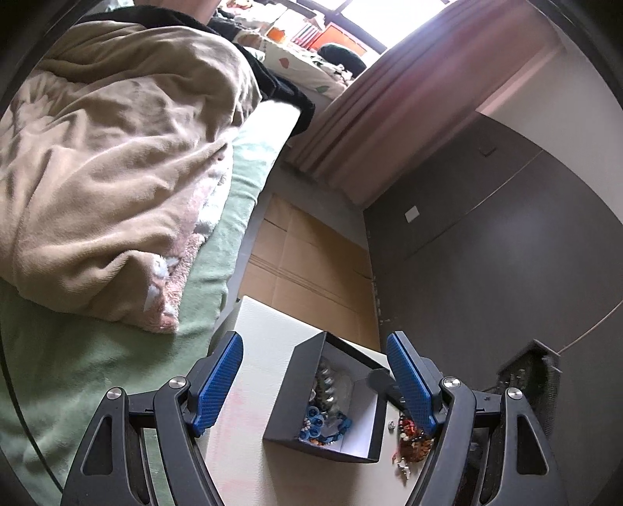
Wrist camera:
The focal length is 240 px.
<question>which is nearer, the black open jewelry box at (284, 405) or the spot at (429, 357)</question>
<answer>The black open jewelry box at (284, 405)</answer>
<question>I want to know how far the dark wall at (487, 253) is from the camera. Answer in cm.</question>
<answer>Around 77.5 centimeters</answer>
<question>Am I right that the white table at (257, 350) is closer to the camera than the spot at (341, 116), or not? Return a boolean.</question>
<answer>True</answer>
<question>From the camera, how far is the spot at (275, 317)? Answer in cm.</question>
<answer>Around 27.5 centimeters</answer>
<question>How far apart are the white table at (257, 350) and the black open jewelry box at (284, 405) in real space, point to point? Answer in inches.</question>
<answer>Around 2.6 inches</answer>
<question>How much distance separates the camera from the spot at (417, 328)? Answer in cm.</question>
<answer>Around 93.0 centimeters</answer>
